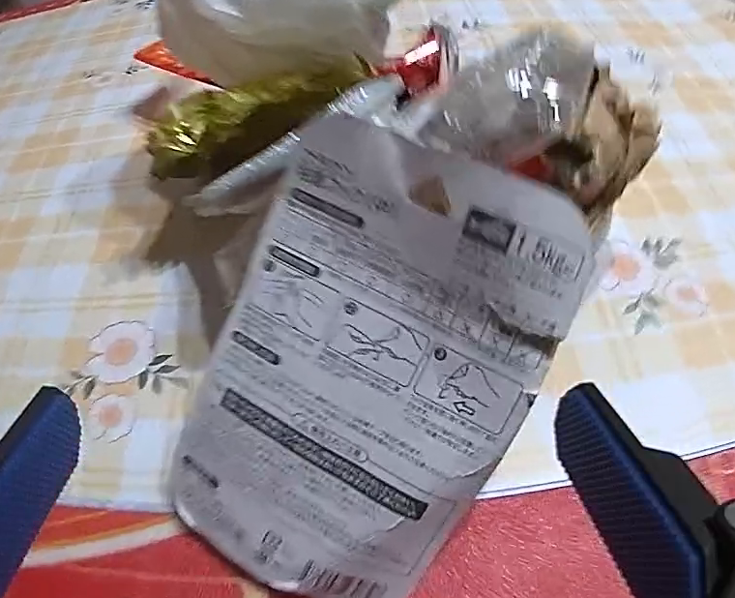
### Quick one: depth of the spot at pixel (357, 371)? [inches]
Approximately 7.9in.

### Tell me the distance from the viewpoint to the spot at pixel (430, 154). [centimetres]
It's 17.9cm away.

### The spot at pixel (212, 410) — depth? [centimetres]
Approximately 21.8cm.

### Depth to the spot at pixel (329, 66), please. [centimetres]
I'd say 26.5cm.

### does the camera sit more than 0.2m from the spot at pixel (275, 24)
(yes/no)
yes

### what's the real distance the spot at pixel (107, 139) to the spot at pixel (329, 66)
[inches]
My estimate is 9.1in.

